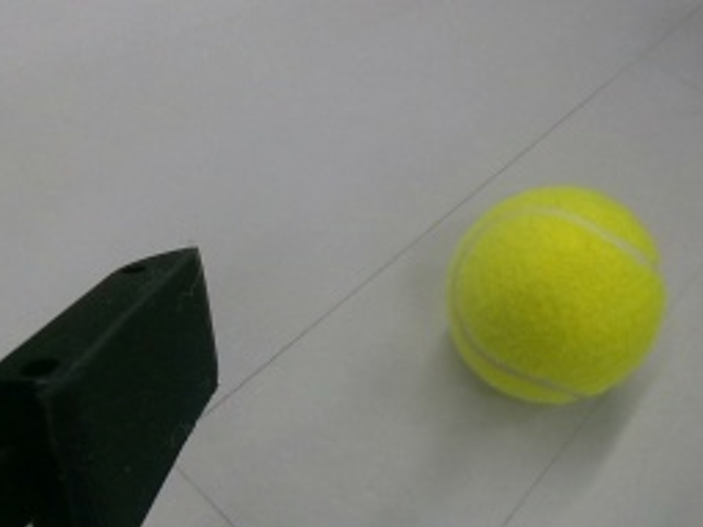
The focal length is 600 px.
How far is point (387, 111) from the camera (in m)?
0.274
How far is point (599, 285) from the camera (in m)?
0.159
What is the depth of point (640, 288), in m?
0.165
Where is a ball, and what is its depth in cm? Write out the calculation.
Position in the image: (555, 293)
Edge pixels: (447, 310), (662, 279)
Span in pixels = sqrt((662 - 447)^2 + (310 - 279)^2) = 217 px
True span ≈ 6.3 cm
Distance = focal length * true span / span in pixels = 600 * 6.3 / 217 = 17.4 cm
